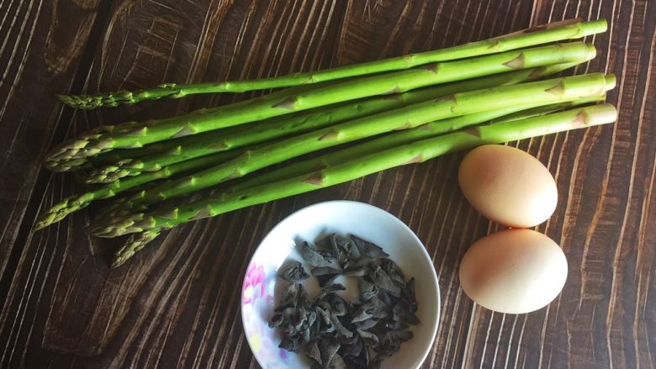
* **the egg shell at (513, 271) width, estimated:** 1.7 in
* **the bundle of asparagus length:** 12.4 in
* **the bundle of asparagus depth:** 14.8 in
* **estimated 3D distance, the green vegetable at (320, 97) to the bundle of asparagus at (325, 120):** 0.5 in
* **the green vegetable at (320, 97) major axis length:** 11.4 in
